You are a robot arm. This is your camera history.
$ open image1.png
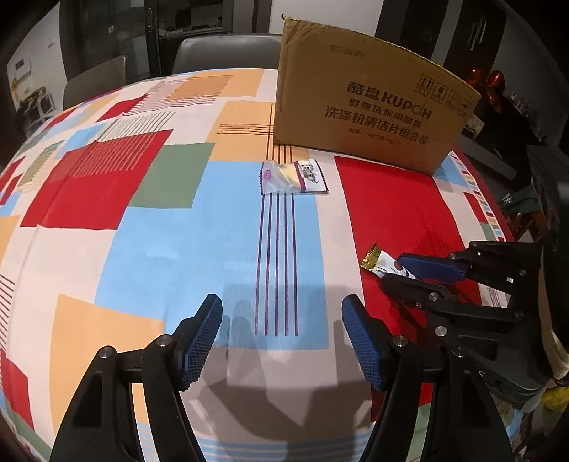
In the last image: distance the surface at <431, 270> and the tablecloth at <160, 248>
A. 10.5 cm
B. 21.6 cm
B.
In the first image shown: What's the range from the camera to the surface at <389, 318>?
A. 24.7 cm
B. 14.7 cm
B.
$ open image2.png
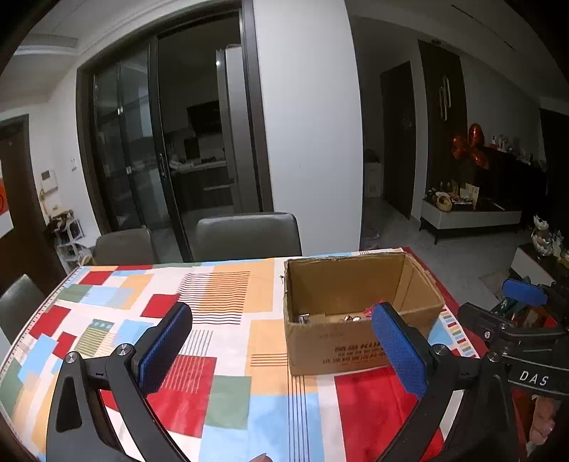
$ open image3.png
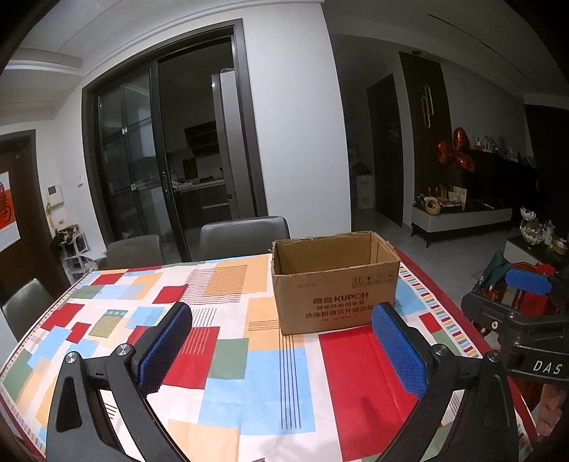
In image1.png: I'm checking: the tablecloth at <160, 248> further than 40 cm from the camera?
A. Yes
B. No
B.
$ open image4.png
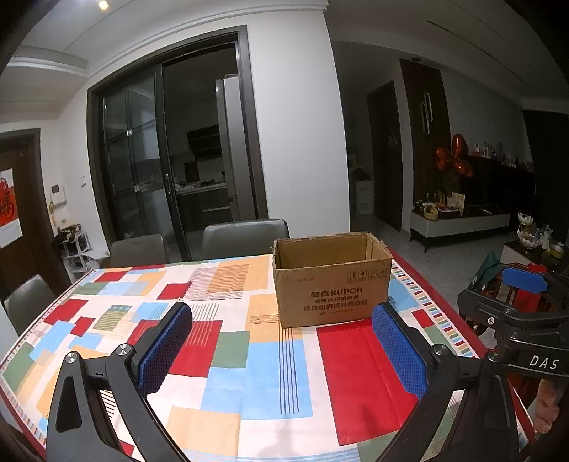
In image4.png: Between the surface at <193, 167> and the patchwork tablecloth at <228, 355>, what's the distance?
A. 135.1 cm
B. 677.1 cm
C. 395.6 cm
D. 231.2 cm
C.
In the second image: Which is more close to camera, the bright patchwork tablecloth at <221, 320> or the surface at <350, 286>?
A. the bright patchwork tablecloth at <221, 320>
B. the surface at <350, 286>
B.
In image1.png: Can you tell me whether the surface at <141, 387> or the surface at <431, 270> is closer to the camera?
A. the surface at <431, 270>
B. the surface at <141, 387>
B.
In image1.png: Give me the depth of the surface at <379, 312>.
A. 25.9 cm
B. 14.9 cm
B.
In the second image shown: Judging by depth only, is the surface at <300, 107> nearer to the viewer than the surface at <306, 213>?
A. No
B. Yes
B.
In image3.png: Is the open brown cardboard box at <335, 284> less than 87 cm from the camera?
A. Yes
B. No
A.
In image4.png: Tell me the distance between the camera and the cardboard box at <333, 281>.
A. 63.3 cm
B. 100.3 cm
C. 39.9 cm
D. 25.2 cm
C.
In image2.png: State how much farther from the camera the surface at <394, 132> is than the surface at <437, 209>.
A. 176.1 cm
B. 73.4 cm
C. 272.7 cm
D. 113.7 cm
B.
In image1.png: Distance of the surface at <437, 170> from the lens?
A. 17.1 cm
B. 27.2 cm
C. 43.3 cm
B.
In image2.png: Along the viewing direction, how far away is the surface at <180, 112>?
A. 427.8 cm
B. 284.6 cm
B.
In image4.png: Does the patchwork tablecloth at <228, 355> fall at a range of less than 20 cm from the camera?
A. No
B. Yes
A.
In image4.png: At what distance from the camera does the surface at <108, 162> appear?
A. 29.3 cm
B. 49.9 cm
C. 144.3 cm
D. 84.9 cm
C.
